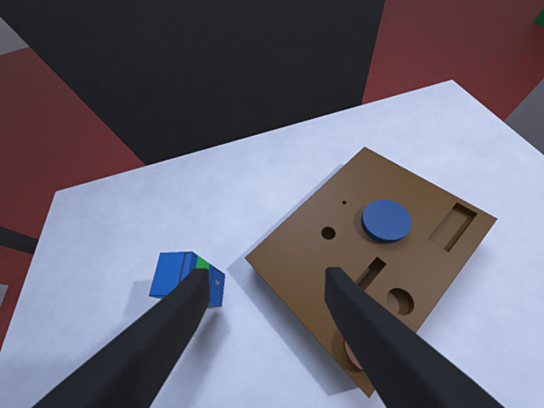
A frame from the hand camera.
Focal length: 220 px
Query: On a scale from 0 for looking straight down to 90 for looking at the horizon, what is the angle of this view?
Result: 31 degrees.
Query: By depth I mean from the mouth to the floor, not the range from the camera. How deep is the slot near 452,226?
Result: 9mm.
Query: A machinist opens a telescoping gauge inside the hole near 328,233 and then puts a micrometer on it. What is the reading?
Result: 15mm.
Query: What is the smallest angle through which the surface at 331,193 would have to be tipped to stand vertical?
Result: 90 degrees.
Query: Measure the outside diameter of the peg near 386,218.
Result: 45mm.
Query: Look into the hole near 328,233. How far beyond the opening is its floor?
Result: 16mm.
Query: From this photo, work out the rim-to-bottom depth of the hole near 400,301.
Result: 13mm.
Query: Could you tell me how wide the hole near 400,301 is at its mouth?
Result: 22mm.
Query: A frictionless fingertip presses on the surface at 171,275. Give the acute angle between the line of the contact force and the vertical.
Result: 0 degrees.
